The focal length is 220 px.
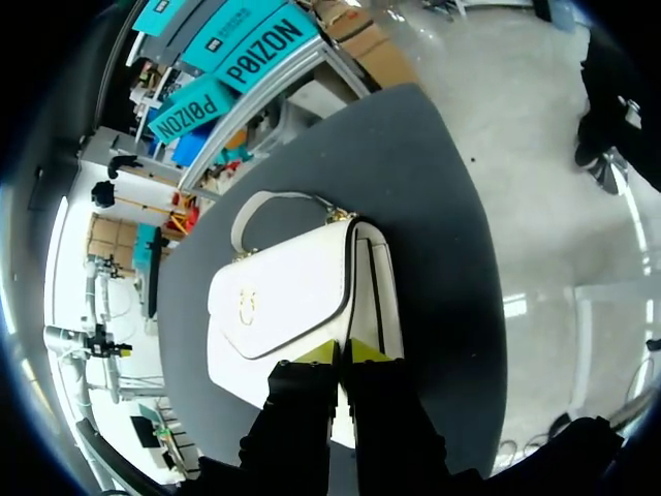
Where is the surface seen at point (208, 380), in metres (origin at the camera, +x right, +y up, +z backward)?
(-0.261, -0.242, -0.318)

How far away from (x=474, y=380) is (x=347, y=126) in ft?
0.864

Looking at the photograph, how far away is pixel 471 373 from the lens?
11.2 centimetres

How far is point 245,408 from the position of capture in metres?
0.239

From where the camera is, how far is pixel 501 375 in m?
0.100

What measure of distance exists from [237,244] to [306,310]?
20.7 cm

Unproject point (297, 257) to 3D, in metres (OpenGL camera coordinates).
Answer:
(-0.032, -0.001, -0.156)

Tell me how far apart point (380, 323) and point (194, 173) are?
3.628 feet

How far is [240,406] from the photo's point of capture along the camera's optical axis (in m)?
0.247

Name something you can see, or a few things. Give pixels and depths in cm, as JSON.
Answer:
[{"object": "bag", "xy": [290, 300], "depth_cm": 15.1}]

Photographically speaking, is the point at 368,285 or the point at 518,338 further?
the point at 518,338

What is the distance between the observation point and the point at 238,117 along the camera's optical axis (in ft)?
2.016

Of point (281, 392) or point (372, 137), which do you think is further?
point (372, 137)

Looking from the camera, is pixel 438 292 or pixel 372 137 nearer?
pixel 438 292

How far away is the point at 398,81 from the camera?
51.7 cm

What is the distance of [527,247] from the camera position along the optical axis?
0.616 metres

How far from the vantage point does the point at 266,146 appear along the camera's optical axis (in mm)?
1091

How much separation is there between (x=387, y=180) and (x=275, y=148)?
1180mm
